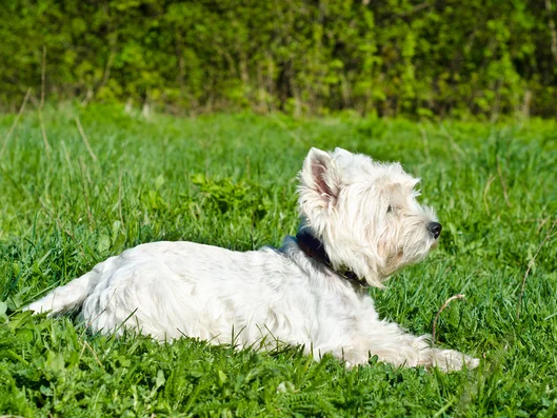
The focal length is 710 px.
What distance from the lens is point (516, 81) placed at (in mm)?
19084

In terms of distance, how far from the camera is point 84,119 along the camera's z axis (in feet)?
37.0

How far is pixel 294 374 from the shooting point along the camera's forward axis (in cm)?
307

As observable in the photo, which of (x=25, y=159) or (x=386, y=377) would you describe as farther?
(x=25, y=159)

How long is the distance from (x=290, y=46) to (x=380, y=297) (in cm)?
1243

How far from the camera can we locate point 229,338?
3598 millimetres

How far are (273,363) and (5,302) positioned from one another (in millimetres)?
1282

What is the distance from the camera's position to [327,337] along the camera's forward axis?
12.0 ft

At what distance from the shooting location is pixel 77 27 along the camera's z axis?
605 inches

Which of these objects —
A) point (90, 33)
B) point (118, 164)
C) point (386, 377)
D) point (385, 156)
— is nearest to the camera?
point (386, 377)

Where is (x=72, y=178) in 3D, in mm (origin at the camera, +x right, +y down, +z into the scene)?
(-1721, -255, 5892)

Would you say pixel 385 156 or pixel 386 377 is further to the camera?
pixel 385 156

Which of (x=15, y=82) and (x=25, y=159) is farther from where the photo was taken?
(x=15, y=82)

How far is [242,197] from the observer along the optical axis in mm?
5541

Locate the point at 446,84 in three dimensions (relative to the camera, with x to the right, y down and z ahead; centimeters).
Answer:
(450, -332, 1898)

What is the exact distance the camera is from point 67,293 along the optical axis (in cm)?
357

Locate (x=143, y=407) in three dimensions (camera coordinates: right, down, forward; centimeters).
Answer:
(-54, 79, 282)

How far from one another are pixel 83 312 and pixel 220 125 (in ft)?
29.3

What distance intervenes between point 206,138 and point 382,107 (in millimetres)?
9688

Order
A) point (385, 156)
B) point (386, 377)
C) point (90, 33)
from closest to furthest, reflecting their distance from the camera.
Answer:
point (386, 377) < point (385, 156) < point (90, 33)

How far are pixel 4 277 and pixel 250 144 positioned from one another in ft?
19.5

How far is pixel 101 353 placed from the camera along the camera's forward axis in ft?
10.0

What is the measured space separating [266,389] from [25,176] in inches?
158
